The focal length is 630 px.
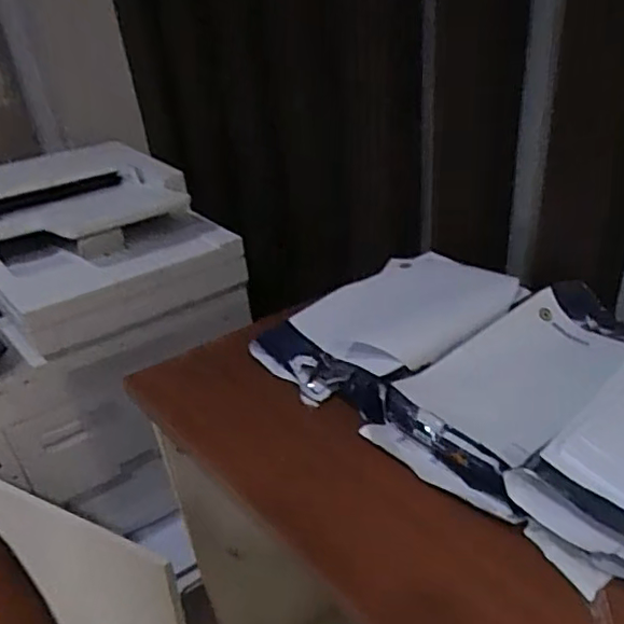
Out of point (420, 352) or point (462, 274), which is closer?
point (420, 352)

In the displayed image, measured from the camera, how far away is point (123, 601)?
3.276ft

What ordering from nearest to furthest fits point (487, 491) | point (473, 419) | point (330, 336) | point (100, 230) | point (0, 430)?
point (487, 491)
point (473, 419)
point (330, 336)
point (0, 430)
point (100, 230)

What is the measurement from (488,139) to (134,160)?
0.819 m

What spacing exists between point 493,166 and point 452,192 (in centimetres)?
13.1

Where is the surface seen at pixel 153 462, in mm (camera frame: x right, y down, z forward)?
(-358, 348, 1464)

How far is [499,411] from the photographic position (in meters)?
0.670

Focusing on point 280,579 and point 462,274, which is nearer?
point 462,274

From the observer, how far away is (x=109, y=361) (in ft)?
4.344

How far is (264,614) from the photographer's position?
1.170 metres

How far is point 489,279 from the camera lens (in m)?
0.930

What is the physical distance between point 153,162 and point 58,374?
1.899 feet

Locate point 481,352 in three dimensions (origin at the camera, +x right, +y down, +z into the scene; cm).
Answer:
(21.1, 5.0, 76.2)

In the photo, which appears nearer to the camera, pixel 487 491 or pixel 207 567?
pixel 487 491

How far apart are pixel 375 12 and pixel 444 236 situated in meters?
0.888

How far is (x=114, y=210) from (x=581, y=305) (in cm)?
103.3

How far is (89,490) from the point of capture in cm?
139.2

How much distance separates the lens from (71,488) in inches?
54.18

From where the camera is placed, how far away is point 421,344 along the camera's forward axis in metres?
0.778

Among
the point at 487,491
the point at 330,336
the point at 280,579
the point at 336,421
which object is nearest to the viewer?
the point at 487,491

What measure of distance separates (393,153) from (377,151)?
4.3 cm

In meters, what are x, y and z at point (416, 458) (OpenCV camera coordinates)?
(0.117, 0.162, 0.677)

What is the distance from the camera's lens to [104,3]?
2.324m
